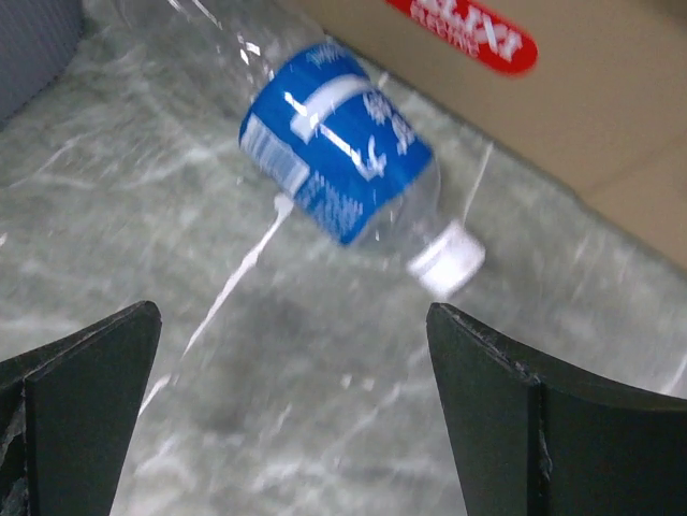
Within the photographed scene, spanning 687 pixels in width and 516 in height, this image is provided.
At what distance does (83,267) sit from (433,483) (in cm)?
18.8

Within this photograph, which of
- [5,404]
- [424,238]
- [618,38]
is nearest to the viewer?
[5,404]

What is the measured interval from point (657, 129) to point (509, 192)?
77mm

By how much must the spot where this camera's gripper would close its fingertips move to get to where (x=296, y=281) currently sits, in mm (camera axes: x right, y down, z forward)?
(-7, -7, 75)

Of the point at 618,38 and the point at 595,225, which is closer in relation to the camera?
the point at 618,38

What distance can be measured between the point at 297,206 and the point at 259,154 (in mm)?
30

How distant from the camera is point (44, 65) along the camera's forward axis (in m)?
0.215

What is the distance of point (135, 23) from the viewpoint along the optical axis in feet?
0.802

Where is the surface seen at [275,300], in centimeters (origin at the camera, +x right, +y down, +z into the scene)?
(-3.3, 2.0, 22.0)

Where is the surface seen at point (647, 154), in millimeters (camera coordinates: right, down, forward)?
(127, -43, 202)

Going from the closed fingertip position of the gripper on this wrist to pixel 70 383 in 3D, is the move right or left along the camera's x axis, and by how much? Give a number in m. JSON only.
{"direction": "left", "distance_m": 0.040}

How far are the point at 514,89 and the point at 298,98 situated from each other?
10.0 cm

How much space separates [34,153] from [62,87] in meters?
0.039

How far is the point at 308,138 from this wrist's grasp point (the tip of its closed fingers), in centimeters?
7.4

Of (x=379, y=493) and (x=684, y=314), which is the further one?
(x=684, y=314)

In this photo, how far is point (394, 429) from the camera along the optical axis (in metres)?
0.214

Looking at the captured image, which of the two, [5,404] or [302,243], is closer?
[5,404]

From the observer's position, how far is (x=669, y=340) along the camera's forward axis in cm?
25.0

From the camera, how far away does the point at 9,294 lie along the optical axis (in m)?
0.199

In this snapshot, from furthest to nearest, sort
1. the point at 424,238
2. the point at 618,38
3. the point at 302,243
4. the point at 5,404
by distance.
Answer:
the point at 302,243
the point at 424,238
the point at 618,38
the point at 5,404

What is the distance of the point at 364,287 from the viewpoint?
229mm

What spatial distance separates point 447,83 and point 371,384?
15.0 cm

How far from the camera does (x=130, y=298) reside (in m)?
0.208

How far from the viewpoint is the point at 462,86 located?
0.750 ft

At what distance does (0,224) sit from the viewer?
20.6cm

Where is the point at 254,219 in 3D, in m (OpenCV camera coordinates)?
(-0.044, -0.019, 0.228)

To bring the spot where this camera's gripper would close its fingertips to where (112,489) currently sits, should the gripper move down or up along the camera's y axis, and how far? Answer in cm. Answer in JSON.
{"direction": "down", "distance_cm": 4.0}
